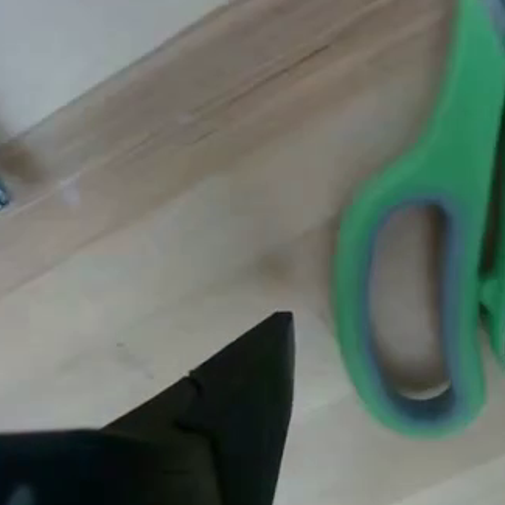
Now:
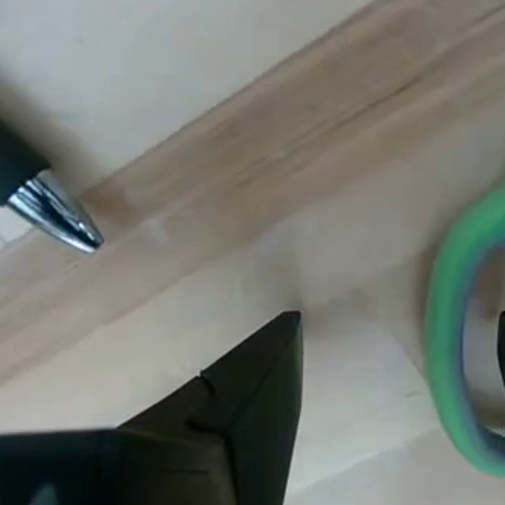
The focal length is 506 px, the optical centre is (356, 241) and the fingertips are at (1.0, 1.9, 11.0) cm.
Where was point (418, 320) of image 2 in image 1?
[327, 286]
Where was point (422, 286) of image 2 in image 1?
[329, 253]
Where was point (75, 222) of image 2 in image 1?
out of view
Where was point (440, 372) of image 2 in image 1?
[349, 337]
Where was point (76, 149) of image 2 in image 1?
out of view
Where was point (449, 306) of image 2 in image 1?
[355, 273]
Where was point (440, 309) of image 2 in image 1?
[346, 276]
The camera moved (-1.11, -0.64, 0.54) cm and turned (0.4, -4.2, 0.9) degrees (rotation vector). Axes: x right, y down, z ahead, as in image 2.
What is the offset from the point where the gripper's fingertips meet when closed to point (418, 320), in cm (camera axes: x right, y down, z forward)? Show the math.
Same point in image 1: (327, 286)
Lens distortion: small
Corrected for the turn = (327, 286) rotated by (-0.4, 4.2, -0.9) degrees = (365, 290)
Shift in x = 365 − 418 = -53 px
Pixels from centre = 365 − 356 = 9 px
Depth = (focal length × move right − pixels from centre × move ahead) / shift = (506 × (-1.11) − 9 × 0.54) / (-53) = (-561.66 − 4.86) / (-53) = -566.52 / (-53) = 10.7 cm
Right of the camera = (x − centre x) × depth / focal length = (418 − 356) × 10.7 / 506 = 1.3 cm
Down from the camera = (y − centre y) × depth / focal length = (320 − 241) × 10.7 / 506 = 1.7 cm
Offset = (right, down, depth) − fingertips = (1.3, 1.7, 10.7) − (1.0, 1.9, 11.0) = (0.3, -0.2, -0.3) cm
Between the fingers? yes
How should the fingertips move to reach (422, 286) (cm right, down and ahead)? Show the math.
Same point in image 1: (329, 253)
Lens distortion: small
Corrected for the turn = (329, 253) rotated by (-0.4, 4.2, -0.9) degrees = (366, 257)
Shift in x = 366 − 422 = -56 px
Pixels from centre = 366 − 356 = 10 px
Depth = (focal length × move right − pixels from centre × move ahead) / shift = (506 × (-1.11) − 10 × 0.54) / (-56) = (-561.66 − 5.4) / (-56) = -567.06 / (-56) = 10.1 cm
Right of the camera = (x − centre x) × depth / focal length = (422 − 356) × 10.1 / 506 = 1.3 cm
Down from the camera = (y − centre y) × depth / focal length = (286 − 241) × 10.1 / 506 = 0.9 cm
Offset = (right, down, depth) − fingertips = (1.3, 0.9, 10.1) − (1.0, 1.9, 11.0) = (0.3, -1.0, -0.9) cm
Between the fingers? maybe
